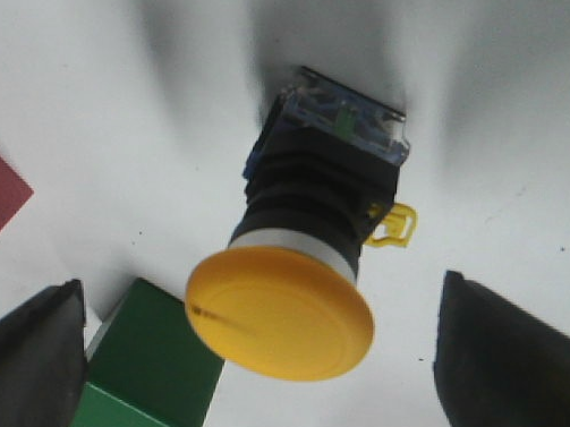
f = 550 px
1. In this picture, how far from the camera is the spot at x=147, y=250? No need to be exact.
22 cm
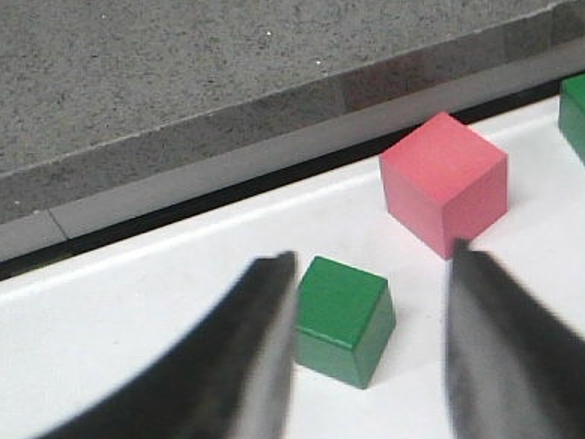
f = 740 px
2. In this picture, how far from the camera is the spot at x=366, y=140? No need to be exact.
56 cm
